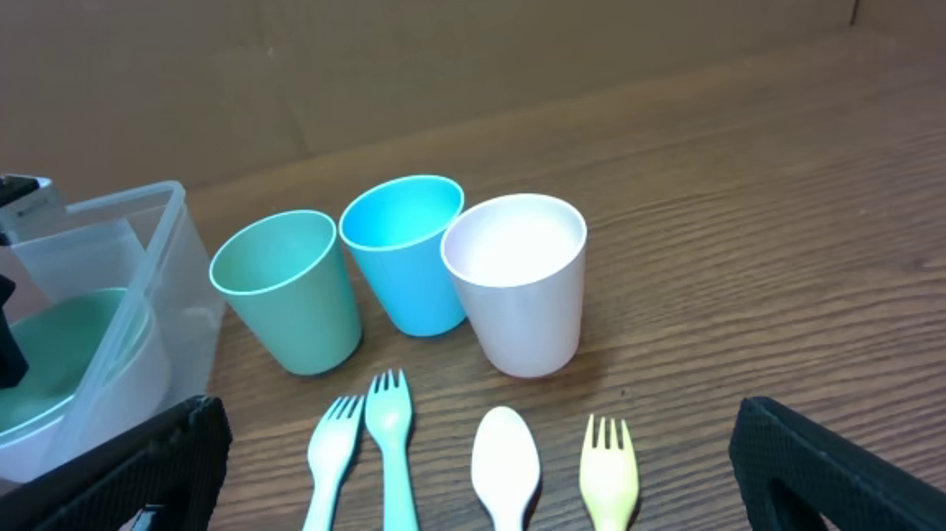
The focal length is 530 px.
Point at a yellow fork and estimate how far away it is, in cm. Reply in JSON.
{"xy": [610, 487], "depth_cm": 23.3}
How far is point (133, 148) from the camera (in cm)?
57.5
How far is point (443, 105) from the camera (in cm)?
60.8
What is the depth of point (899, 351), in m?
0.27
